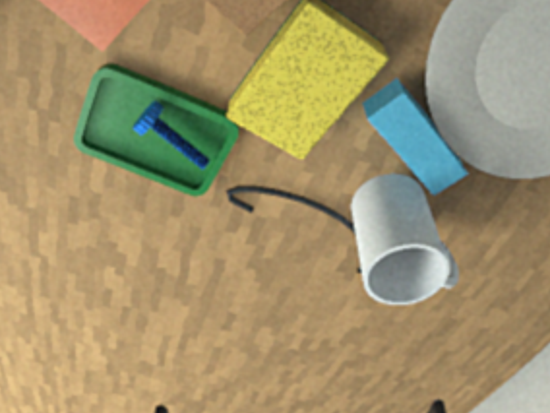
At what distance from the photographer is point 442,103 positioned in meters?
0.37

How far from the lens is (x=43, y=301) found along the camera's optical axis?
21.54 inches

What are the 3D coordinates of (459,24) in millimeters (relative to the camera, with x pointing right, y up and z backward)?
(135, 137, -327)

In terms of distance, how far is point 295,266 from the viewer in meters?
0.50

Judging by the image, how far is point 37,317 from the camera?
567 millimetres

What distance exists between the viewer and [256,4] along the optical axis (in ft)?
1.00

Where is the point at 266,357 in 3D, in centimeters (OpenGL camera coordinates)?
(-1.1, -19.5, -60.9)

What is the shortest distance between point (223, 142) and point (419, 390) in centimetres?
48.9

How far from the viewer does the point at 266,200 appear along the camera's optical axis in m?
0.45

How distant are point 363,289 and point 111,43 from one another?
0.36m

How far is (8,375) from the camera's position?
2.190 ft

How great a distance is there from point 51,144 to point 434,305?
0.45m

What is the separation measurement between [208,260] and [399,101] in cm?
25.7

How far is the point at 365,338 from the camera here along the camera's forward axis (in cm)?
58.2
